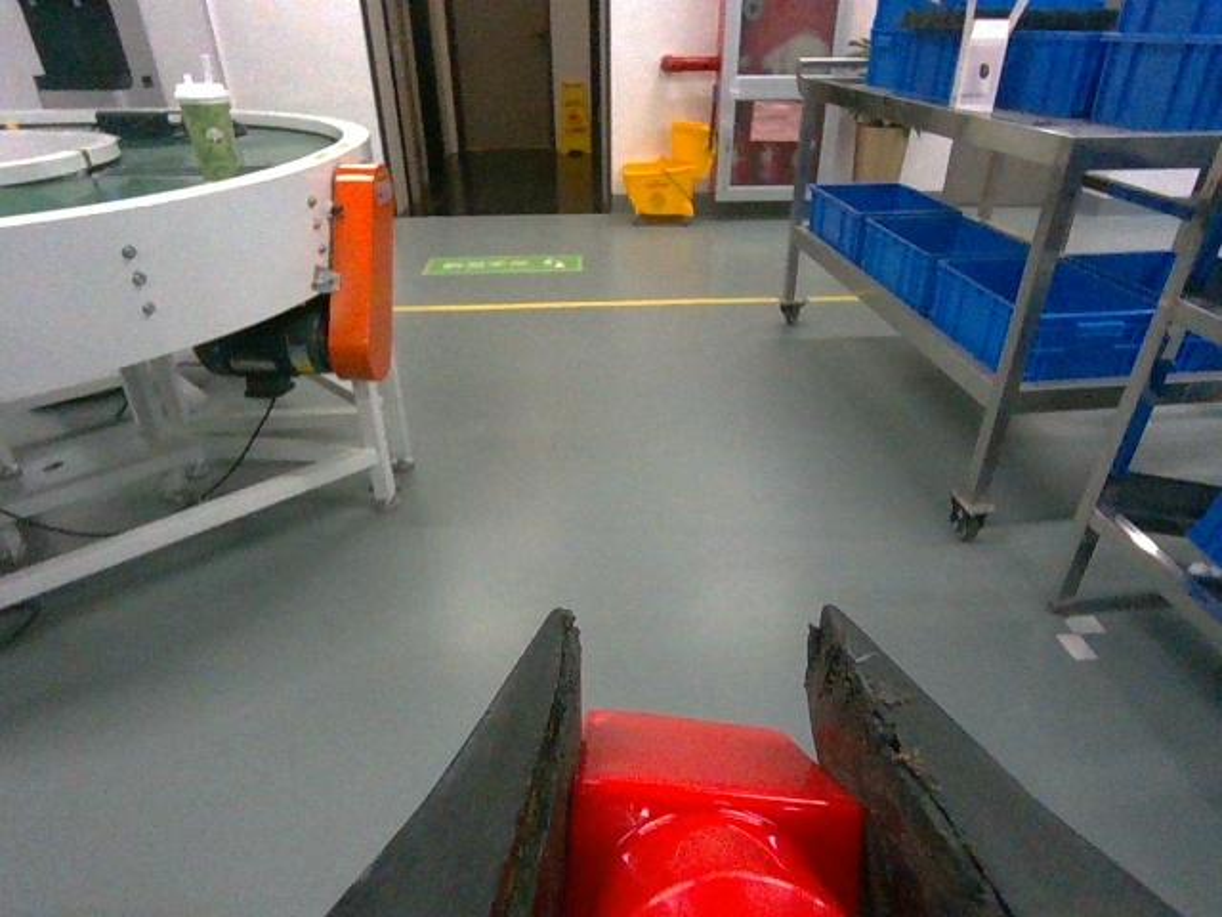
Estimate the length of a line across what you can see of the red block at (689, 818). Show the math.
True span ≈ 3.1 cm
Edge pixels: (572, 812), (862, 827)
Apparent span = sqrt((862 - 572)^2 + (827 - 812)^2) = 290 px
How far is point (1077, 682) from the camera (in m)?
1.450
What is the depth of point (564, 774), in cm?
8.0
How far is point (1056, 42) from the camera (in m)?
1.761
